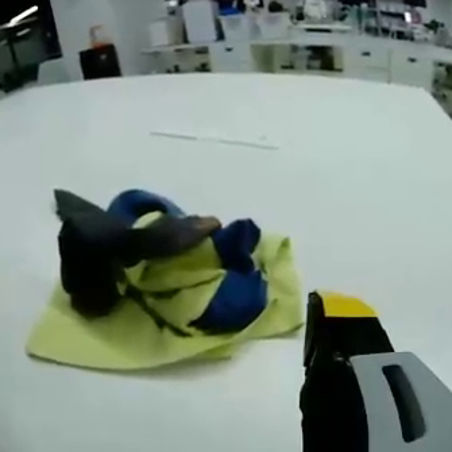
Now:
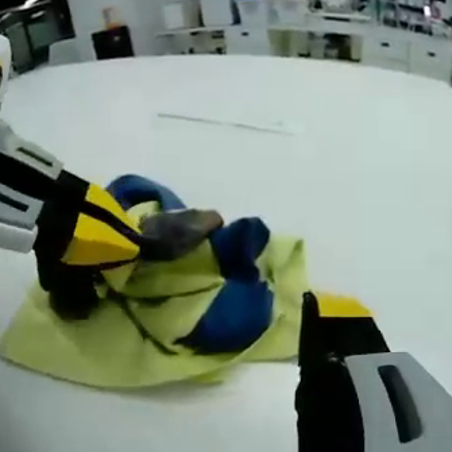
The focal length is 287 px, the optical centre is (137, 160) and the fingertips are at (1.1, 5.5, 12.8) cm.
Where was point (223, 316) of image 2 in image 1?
[226, 300]
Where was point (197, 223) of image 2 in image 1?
[198, 226]
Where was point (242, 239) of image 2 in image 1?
[238, 237]
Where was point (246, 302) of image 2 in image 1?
[244, 289]
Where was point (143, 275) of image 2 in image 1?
[155, 273]
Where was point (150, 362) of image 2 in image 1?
[168, 345]
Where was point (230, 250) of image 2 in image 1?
[228, 247]
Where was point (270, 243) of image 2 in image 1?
[261, 240]
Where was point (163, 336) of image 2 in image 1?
[179, 321]
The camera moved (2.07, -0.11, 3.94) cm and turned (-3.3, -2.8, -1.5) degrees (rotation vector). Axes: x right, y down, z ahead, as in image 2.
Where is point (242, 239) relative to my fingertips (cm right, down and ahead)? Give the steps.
In image 1: (238, 237)
Lens distortion: significant, but it mostly cancels in the depth
With the camera's turn undone = (238, 237) rotated by (3.3, 2.8, 1.5) degrees = (251, 224)
Disparity in y = 224 - 239 = -15 px
Pixels from centre = 224 - 160 = 64 px
Depth = (focal length * move down - pixels from centre * move ahead) / disparity = (287 * (-0.11) - 64 * 3.94) / (-15) = (-31.57 - 252.16) / (-15) = -283.73 / (-15) = 18.9 cm
Right of the camera: about 7.5 cm
Down from the camera: about 5.6 cm
Offset = (right, down, depth) - fingertips = (7.5, 5.6, 18.9) - (1.1, 5.5, 12.8) = (6.4, 0.1, 6.1) cm
Between the fingers? no
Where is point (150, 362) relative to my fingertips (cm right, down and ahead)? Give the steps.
In image 1: (168, 345)
Lens distortion: too large to triangulate
Depth: about 15.6 cm
Right of the camera: about 0.9 cm
Down from the camera: about 13.4 cm
Offset = (right, down, depth) - fingertips = (0.9, 13.4, 15.6) - (1.1, 5.5, 12.8) = (-0.2, 7.9, 2.8) cm
Between the fingers? no
